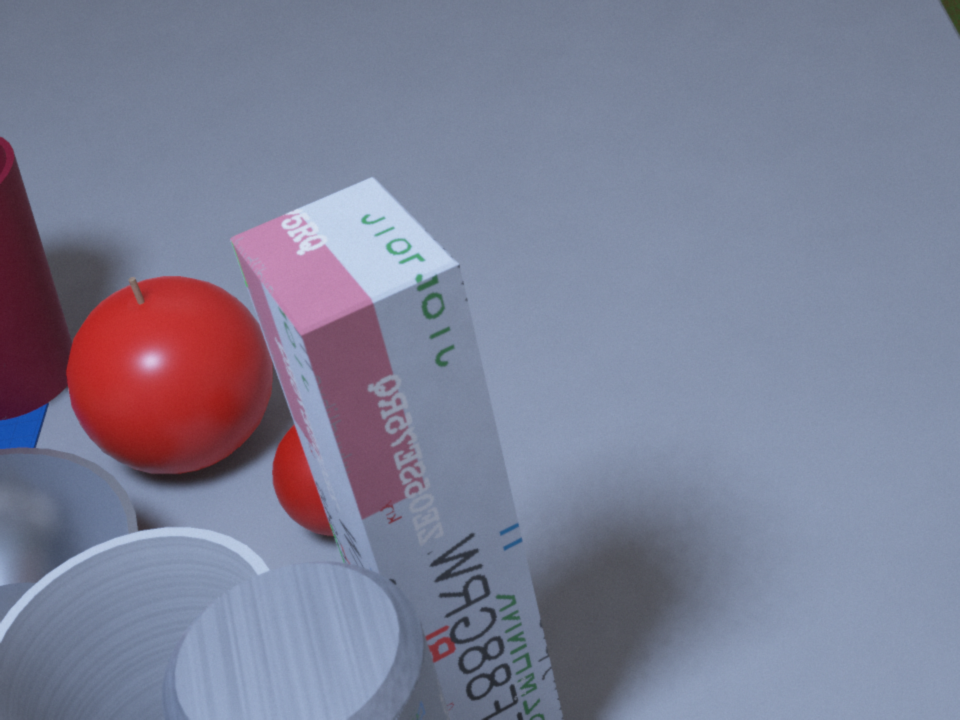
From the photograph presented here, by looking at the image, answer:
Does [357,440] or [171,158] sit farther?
[171,158]

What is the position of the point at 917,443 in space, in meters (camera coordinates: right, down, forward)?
(0.147, 0.028, 0.475)

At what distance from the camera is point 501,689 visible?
0.374 m

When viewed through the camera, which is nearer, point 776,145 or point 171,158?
point 776,145

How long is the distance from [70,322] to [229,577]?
290 millimetres

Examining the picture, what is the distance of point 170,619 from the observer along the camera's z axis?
1.238 feet

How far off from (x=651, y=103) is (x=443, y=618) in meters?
0.385

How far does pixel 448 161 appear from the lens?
666 millimetres

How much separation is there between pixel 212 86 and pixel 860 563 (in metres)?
0.471

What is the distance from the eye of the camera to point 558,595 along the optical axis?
45.2 centimetres

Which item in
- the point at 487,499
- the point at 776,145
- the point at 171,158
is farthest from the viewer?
the point at 171,158

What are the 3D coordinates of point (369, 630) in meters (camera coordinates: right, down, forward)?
(-0.022, 0.053, 0.278)

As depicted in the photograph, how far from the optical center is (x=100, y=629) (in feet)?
1.215

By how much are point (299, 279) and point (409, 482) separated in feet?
0.177

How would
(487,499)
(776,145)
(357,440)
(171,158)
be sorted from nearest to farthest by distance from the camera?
1. (357,440)
2. (487,499)
3. (776,145)
4. (171,158)

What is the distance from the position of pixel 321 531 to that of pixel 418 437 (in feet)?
0.554

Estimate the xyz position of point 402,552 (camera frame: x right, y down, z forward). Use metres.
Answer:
(-0.018, 0.045, 0.330)

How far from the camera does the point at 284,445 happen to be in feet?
1.550

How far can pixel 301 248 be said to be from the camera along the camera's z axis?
0.308 meters

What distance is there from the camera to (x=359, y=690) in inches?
10.52

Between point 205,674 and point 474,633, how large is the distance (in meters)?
0.096

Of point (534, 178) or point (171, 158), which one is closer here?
point (534, 178)

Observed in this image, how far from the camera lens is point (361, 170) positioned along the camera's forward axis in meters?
0.674
